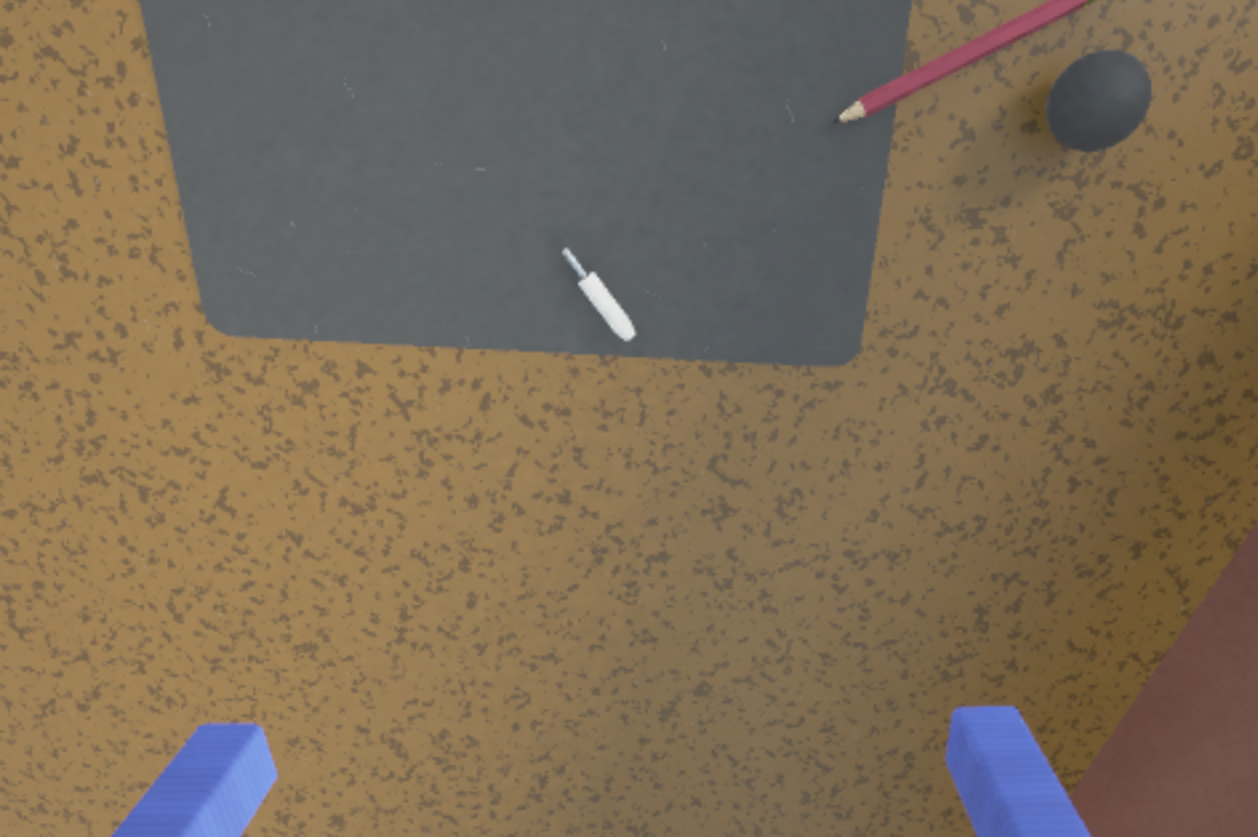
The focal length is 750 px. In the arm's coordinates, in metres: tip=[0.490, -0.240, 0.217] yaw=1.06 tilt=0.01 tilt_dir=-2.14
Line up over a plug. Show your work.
Plug: at (601, 299)
Spot straight below the gripper: (664, 312)
Offset right in the picture ≈ -0.033 m
Offset up in the picture ≈ 0.009 m
Picture right, in the arm's axes = (cos(yaw), sin(yaw)) = (cos(1.06), sin(1.06)) = (0.489, 0.872)
Picture up, in the arm's axes = (-sin(yaw), cos(yaw)) = (-0.872, 0.489)
Move = offset right * picture right + offset up * picture up = -0.033 * (0.489, 0.872) + 0.009 * (-0.872, 0.489) = (-0.024, -0.024) m
Goal = tip + move = (0.490, -0.240) + (-0.024, -0.024) = (0.466, -0.264) m
Distance to move = sqrt((-0.024)^2 + (-0.024)^2) = 0.034 m
Already lined up (within 0.02 m)? 0.034 >= 0.02, so no
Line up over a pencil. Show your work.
Pencil: at (982, 46)
Spot straight below the gripper: (664, 312)
Offset right in the picture ≈ 0.151 m
Offset up in the picture ≈ 0.123 m
Picture right, in the arm's axes = (cos(yaw), sin(yaw)) = (cos(1.06), sin(1.06)) = (0.489, 0.872)
Picture up, in the arm's axes = (-sin(yaw), cos(yaw)) = (-0.872, 0.489)
Move = offset right * picture right + offset up * picture up = 0.151 * (0.489, 0.872) + 0.123 * (-0.872, 0.489) = (-0.033, 0.192) m
Goal = tip + move = (0.490, -0.240) + (-0.033, 0.192) = (0.457, -0.048) m
Distance to move = sqrt((-0.033)^2 + 0.192^2) = 0.195 m
Already lined up (within 0.02 m)? 0.195 >= 0.02, so no
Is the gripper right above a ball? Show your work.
Ball: at (1099, 99)
Spot straight below the gripper: (664, 312)
Offset right in the picture ≈ 0.195 m
Offset up in the picture ≈ 0.098 m
Picture right, in the arm's axes = (cos(yaw), sin(yaw)) = (cos(1.06), sin(1.06)) = (0.489, 0.872)
Picture up, in the arm's axes = (-sin(yaw), cos(yaw)) = (-0.872, 0.489)
Move = offset right * picture right + offset up * picture up = 0.195 * (0.489, 0.872) + 0.098 * (-0.872, 0.489) = (0.010, 0.218) m
Goal = tip + move = (0.490, -0.240) + (0.010, 0.218) = (0.500, -0.022) m
Distance to move = sqrt(0.010^2 + 0.218^2) = 0.218 m
Lined up (within 0.02 m)? 0.218 >= 0.02, so no
